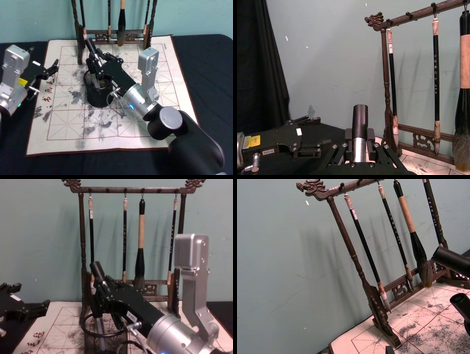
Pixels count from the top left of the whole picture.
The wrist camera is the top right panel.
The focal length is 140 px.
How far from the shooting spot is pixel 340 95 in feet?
1.92

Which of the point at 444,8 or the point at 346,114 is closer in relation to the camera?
the point at 444,8

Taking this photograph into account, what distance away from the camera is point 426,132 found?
0.30 m

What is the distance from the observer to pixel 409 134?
1.327ft

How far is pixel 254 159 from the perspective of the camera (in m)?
0.23

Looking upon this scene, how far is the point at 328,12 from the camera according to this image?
540 mm

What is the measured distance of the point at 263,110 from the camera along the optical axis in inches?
31.13

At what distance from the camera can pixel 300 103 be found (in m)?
0.79

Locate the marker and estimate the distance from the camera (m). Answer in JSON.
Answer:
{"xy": [360, 124], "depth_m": 0.164}

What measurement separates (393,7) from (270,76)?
0.68 metres

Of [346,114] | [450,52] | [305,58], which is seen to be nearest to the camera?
[450,52]

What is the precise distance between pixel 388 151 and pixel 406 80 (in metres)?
0.32

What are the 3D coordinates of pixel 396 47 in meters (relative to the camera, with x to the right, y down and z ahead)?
(0.127, -0.121, 0.424)

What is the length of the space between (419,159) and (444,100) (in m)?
0.17

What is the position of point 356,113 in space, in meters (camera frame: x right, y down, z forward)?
(0.003, 0.031, 0.172)

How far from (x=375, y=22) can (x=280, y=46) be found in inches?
26.01

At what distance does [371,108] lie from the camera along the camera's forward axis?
50.6 centimetres

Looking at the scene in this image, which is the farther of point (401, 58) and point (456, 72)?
point (401, 58)
